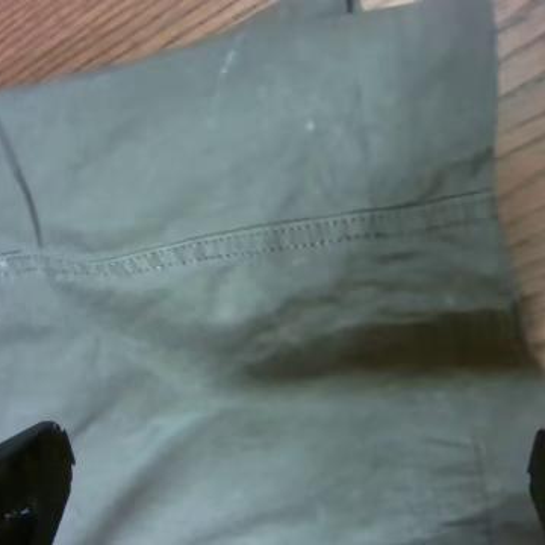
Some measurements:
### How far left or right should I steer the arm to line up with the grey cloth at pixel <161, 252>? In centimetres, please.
6.1 cm left

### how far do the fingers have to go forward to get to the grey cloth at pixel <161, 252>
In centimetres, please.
around 12.4 cm

